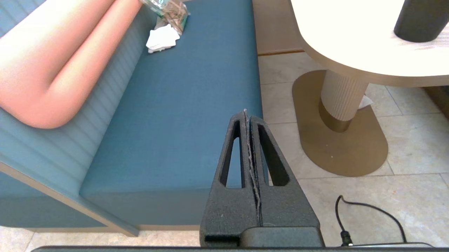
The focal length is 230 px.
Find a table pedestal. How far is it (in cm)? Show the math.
Location: (342, 137)
Edge pixels: (299, 135), (372, 111)
Apparent size = sqrt((372 - 299)^2 + (135 - 111)^2) = 77 px
Actual size ≈ 38.1 cm
Depth = focal length * actual size / apparent size = 230 * 38.1 / 77 = 113.8 cm
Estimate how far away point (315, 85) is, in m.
1.277
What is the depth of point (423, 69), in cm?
34.0
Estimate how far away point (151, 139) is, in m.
0.763
